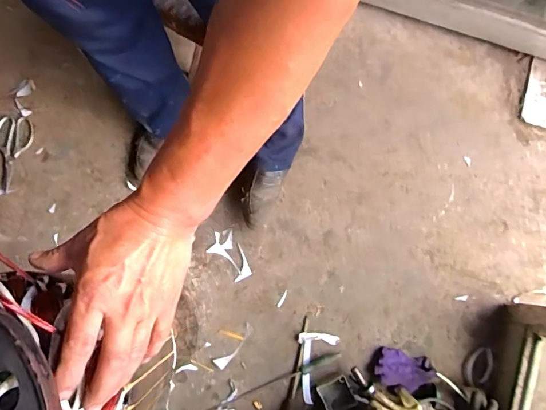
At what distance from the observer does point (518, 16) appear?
1064 millimetres

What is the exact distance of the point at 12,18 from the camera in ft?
3.60

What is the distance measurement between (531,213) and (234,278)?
771 mm

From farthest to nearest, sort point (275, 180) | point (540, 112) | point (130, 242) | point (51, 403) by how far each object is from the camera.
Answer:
point (540, 112)
point (275, 180)
point (130, 242)
point (51, 403)

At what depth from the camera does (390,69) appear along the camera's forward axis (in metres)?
1.12

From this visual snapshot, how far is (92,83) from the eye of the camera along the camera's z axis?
106.9cm

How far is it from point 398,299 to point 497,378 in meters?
0.27

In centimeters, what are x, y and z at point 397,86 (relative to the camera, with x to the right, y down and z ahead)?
(34.0, -32.4, 111.3)

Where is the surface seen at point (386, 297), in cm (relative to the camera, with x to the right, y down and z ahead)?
(28.0, 22.9, 100.9)

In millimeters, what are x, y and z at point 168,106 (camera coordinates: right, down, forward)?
(-244, -229, 951)

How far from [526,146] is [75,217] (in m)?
1.17

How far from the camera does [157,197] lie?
1.017 ft

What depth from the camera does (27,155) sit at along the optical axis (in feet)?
3.40

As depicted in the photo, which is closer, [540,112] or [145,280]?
[145,280]

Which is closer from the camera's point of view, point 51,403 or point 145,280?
point 51,403

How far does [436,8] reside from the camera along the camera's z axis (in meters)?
1.13

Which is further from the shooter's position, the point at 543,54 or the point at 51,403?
the point at 543,54

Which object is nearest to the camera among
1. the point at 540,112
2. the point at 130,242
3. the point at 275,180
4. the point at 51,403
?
the point at 51,403

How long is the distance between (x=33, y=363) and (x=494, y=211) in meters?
1.05

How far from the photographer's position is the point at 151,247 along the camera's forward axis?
32.5 cm

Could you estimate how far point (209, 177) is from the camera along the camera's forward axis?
0.31m

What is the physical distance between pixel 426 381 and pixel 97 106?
1062 millimetres

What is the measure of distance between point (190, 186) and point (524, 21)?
1136mm
